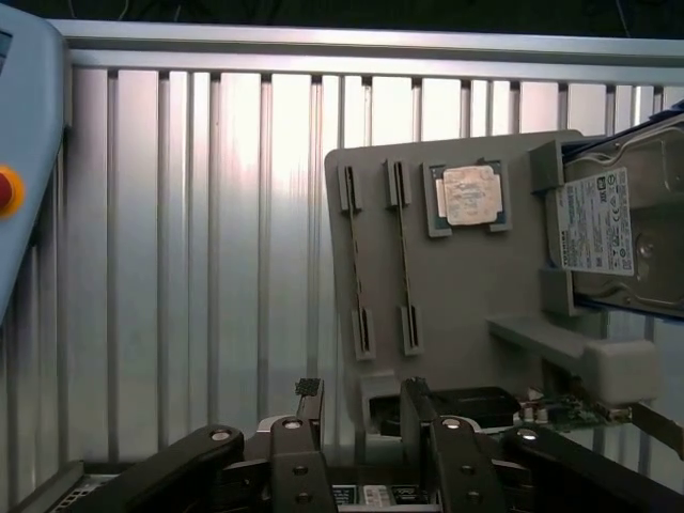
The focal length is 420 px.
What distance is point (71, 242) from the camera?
1.076 feet

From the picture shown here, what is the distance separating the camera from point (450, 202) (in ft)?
1.037

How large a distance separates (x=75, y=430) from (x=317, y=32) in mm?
368

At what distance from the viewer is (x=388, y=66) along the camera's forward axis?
13.11 inches

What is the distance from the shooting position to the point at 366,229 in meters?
0.328

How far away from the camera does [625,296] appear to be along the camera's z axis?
25.1 centimetres

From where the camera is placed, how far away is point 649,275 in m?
0.226

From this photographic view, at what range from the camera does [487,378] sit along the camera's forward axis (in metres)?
0.331

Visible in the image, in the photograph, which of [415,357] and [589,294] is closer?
[589,294]

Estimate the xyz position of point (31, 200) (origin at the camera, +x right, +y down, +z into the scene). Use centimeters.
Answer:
(-21.8, -4.3, 29.3)

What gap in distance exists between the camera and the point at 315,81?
33.5 centimetres

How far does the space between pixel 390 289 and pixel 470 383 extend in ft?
0.322

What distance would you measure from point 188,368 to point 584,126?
374 mm

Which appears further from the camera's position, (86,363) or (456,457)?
(86,363)

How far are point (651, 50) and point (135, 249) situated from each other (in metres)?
0.442

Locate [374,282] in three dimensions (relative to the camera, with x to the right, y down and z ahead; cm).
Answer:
(2.6, 1.6, 32.8)

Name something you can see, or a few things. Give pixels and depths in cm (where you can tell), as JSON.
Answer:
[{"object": "ram", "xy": [404, 250], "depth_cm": 32.3}, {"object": "red button", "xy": [5, 191]}, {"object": "silver processor chip", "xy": [470, 193], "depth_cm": 31.6}, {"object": "gray holder", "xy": [459, 310], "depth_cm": 33.0}, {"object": "hard drive", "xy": [615, 224], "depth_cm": 24.9}]

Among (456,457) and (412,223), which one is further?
(412,223)
